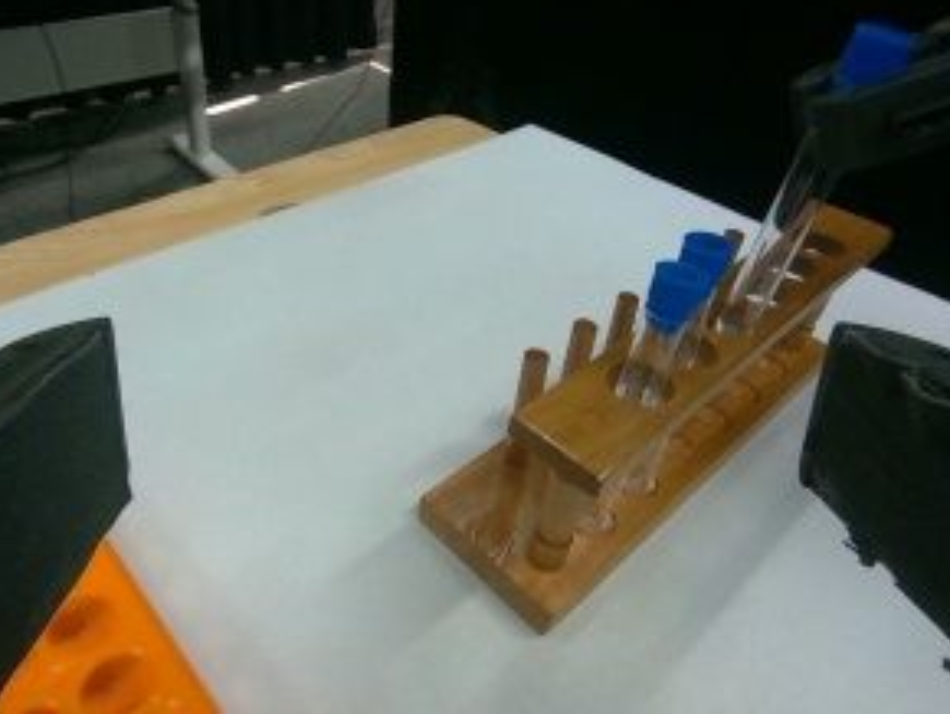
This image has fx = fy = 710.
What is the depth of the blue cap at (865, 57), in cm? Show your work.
True span ≈ 1.6 cm
Edges: (847, 50), (899, 71)
Span in the image = √((899 − 847)² + (71 − 50)²) = 56 px
Distance from the camera = focal length × true span ÷ span in the image = 710 × 1.6 ÷ 56 = 20.3 cm
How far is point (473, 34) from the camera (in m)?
1.40
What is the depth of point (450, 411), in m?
0.34
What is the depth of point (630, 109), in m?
1.15
